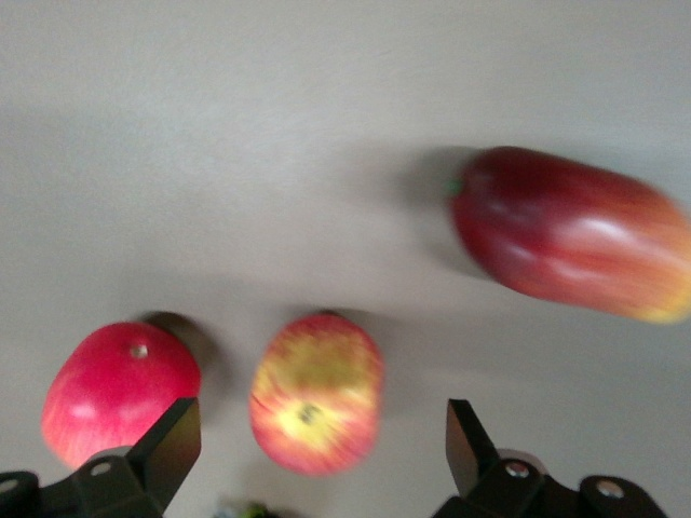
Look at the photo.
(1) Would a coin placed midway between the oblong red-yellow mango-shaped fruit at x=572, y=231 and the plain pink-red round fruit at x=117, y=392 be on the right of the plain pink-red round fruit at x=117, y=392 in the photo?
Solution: Yes.
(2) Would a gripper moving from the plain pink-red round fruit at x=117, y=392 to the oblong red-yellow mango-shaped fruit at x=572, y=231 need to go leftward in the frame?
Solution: No.
